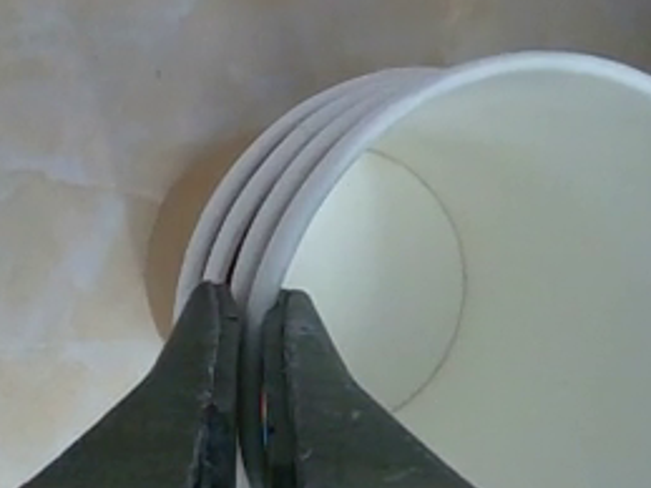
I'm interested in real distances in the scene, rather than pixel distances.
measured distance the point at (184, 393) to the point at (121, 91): 6.8 inches
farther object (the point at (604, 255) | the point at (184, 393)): the point at (604, 255)
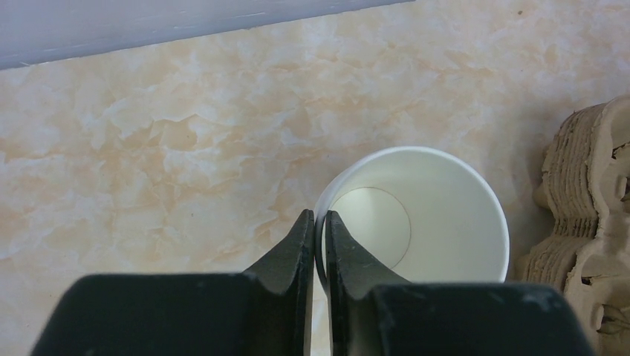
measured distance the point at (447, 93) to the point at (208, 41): 8.6 inches
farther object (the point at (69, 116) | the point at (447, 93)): the point at (447, 93)
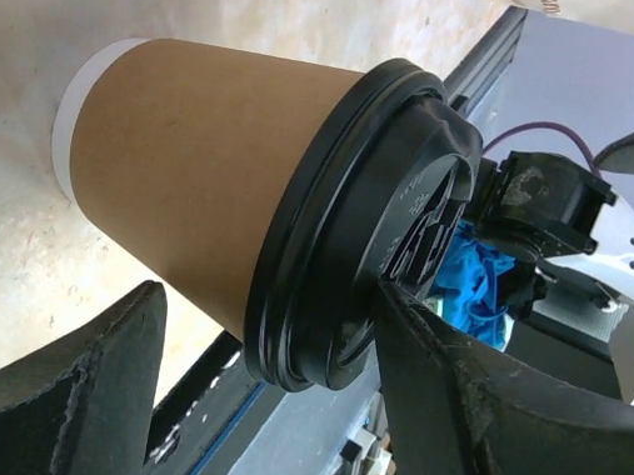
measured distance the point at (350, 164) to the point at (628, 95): 28.7 inches
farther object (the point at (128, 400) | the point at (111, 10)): the point at (111, 10)
